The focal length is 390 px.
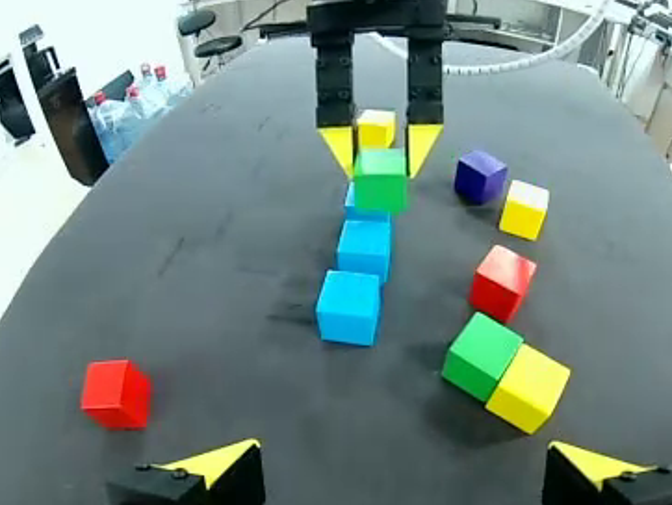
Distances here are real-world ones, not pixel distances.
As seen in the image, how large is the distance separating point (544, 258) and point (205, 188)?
0.991 feet

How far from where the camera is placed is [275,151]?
39.0cm

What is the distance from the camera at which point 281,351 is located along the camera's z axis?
22.6 centimetres

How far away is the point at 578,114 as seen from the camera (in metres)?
0.44

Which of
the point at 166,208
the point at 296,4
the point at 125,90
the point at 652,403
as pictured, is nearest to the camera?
the point at 652,403

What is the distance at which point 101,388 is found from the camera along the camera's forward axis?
7.22 inches

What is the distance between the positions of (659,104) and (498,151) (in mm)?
1993

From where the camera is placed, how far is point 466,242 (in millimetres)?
276

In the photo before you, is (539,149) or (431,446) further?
(539,149)

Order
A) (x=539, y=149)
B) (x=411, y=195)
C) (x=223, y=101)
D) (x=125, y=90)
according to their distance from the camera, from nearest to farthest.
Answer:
(x=411, y=195), (x=539, y=149), (x=223, y=101), (x=125, y=90)

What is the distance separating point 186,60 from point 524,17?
2.42m

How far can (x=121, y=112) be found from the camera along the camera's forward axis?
1.61 m

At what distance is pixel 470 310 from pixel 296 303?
4.39 inches

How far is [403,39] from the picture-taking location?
2.240 ft

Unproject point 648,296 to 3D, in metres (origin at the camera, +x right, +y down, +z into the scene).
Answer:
(0.234, 0.026, 0.225)

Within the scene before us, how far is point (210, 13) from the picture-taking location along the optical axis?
2219 millimetres

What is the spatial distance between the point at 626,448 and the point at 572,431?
38mm

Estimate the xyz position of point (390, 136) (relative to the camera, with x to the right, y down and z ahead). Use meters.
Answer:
(0.050, -0.114, 0.367)

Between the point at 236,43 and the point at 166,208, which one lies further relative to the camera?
the point at 236,43

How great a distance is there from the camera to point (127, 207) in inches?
13.98

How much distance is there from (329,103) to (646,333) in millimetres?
260

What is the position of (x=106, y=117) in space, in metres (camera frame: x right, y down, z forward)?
(-1.146, -0.687, 1.610)
